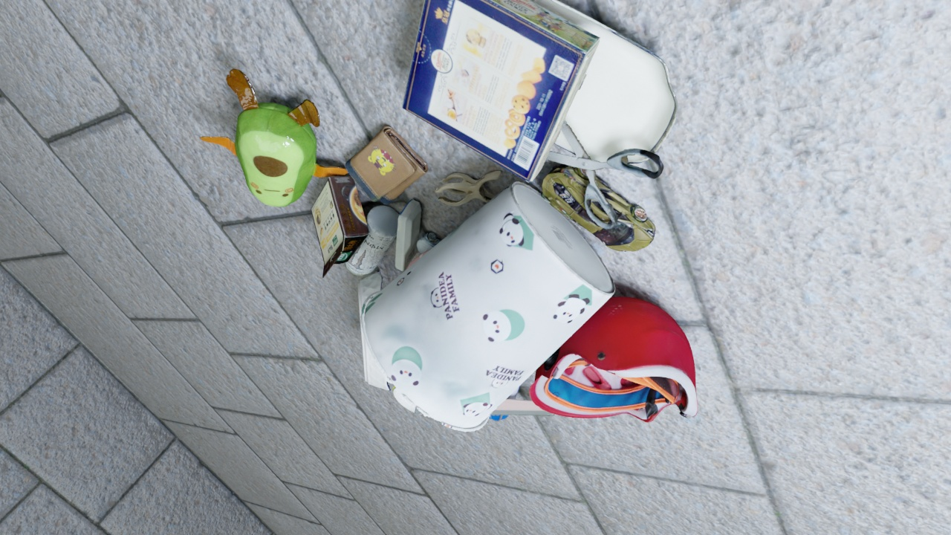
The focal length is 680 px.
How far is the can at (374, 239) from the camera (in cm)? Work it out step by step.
Endpoints: (389, 206), (358, 276)
True span: about 12.5 cm
Span in pixels = sqrt((389 - 358)^2 + (276 - 206)^2) = 77 px
Distance = focal length * true span / span in pixels = 680 * 12.5 / 77 = 110.4 cm
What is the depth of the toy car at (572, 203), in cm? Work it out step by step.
Endpoints: (550, 171), (648, 245)
True span: about 15.4 cm
Span in pixels = sqrt((648 - 550)^2 + (245 - 171)^2) = 123 px
Distance = focal length * true span / span in pixels = 680 * 15.4 / 123 = 85.1 cm
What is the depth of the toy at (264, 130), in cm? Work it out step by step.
Endpoints: (232, 69), (332, 176)
True span: about 22.4 cm
Span in pixels = sqrt((332 - 232)^2 + (176 - 69)^2) = 146 px
Distance = focal length * true span / span in pixels = 680 * 22.4 / 146 = 104.3 cm
